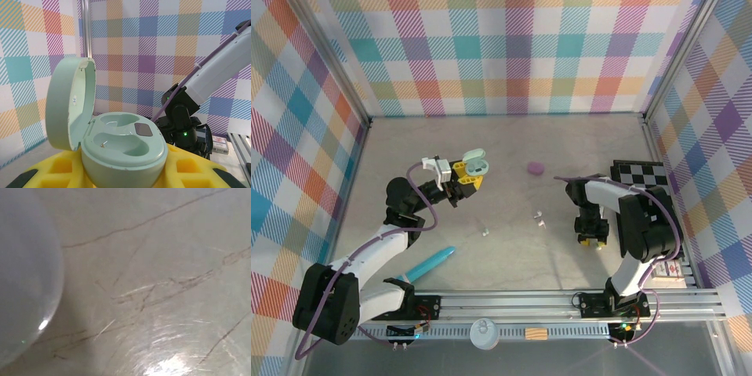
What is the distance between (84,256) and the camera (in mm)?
60

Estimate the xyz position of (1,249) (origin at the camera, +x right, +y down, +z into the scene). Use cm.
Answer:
(-2.0, -0.5, 5.2)

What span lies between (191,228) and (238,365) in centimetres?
5.2

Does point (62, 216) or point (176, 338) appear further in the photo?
point (176, 338)

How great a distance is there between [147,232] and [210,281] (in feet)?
0.07

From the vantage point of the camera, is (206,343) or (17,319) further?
(206,343)

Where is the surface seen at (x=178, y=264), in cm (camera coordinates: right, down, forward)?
(1.0, -0.3, 7.0)

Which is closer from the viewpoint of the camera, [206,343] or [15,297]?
[15,297]

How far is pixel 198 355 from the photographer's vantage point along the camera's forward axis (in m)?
0.09

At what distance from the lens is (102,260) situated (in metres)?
0.06

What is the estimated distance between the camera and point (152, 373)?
0.09m

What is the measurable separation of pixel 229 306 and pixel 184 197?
0.108 ft

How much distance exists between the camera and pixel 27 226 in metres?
0.05

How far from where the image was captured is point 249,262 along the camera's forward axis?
79 mm

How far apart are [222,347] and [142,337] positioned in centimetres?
2.7

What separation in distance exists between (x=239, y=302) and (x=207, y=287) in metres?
0.01

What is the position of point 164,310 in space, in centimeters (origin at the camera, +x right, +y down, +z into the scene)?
(0.8, 0.6, 7.5)

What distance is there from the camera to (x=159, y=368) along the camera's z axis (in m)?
0.09

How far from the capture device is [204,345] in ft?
0.29

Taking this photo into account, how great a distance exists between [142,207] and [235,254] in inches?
1.04

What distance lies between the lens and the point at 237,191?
2.63 inches
